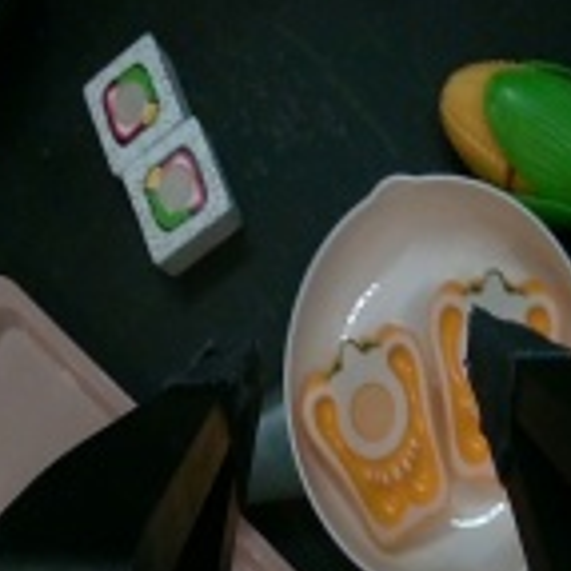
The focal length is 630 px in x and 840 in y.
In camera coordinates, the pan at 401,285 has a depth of twenty-five centimetres.
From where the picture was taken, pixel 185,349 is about twenty-eight centimetres away.
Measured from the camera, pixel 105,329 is twenty-nine centimetres away.
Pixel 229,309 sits twenty-eight centimetres from the camera.
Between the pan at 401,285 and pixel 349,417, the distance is five centimetres.
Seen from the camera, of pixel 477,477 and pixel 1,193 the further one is pixel 1,193.
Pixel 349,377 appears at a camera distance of twenty-four centimetres.
